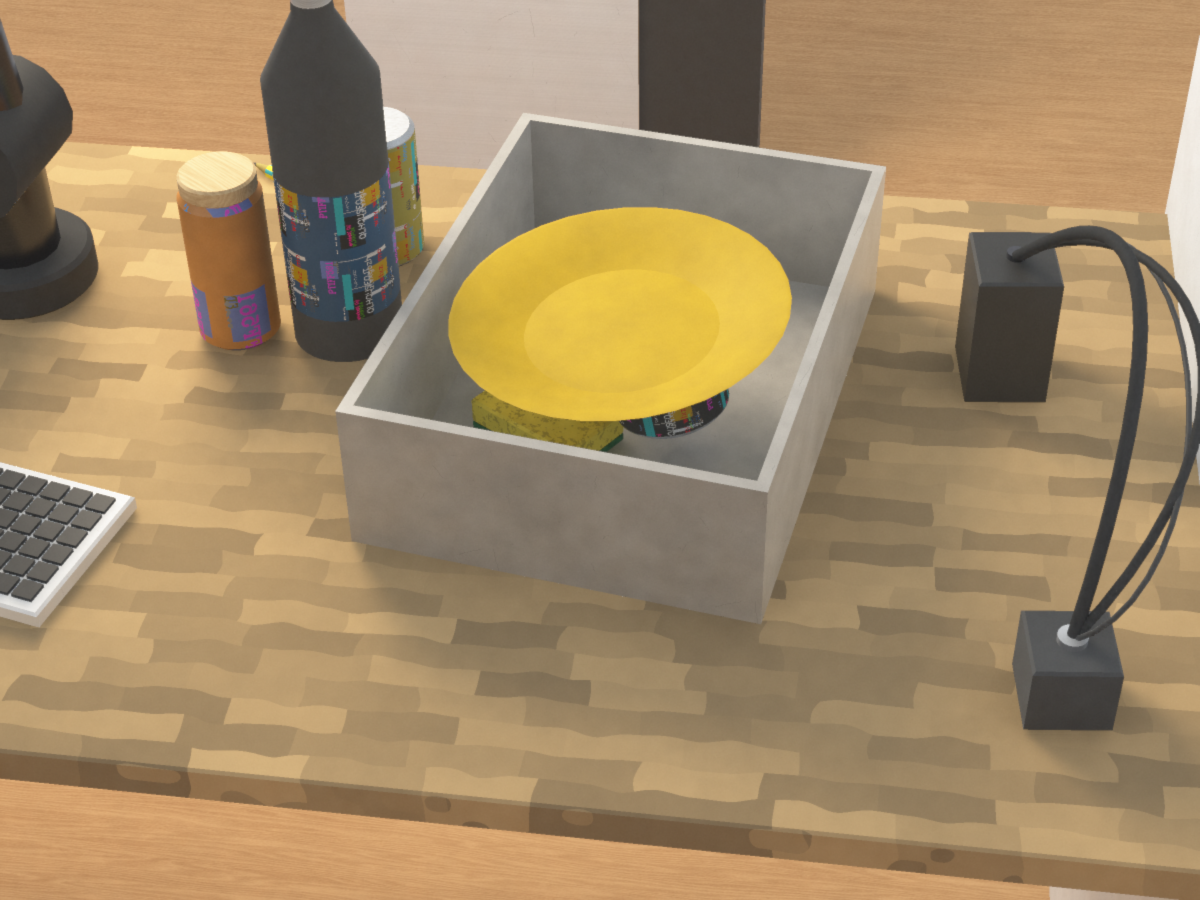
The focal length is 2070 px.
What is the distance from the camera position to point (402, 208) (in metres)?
1.697

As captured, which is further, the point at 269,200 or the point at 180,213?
the point at 269,200

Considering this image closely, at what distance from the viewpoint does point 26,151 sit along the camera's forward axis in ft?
5.272

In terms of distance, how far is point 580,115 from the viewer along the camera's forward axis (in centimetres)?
308.6

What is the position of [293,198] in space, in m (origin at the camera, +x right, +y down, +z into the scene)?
(-0.229, -0.188, 1.545)

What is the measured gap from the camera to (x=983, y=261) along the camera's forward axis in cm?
153.5

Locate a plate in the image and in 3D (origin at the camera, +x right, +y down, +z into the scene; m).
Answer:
(619, 314), at (0.014, -0.100, 1.523)

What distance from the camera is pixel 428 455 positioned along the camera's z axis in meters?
1.401

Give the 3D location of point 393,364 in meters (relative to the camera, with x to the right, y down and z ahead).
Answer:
(-0.147, -0.061, 1.469)

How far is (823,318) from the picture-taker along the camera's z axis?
147.2cm

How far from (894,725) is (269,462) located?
0.512 metres

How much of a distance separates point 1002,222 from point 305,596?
0.709m

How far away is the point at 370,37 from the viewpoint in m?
3.050

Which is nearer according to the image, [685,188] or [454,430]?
[454,430]

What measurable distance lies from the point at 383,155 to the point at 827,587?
0.464 m

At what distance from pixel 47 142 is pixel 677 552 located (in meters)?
0.629

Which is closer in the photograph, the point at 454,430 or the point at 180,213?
the point at 454,430

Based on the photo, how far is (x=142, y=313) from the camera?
5.543 feet
